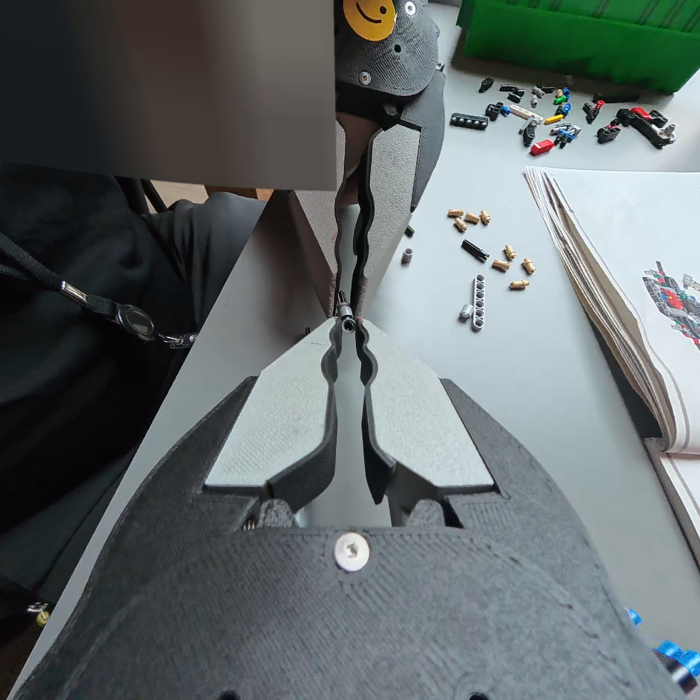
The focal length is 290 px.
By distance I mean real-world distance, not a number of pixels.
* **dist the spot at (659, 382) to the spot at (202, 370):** 26.8 centimeters.
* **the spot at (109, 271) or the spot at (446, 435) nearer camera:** The spot at (446, 435).
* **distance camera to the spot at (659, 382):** 16.6 centimeters.
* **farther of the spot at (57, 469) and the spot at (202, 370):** The spot at (57, 469).
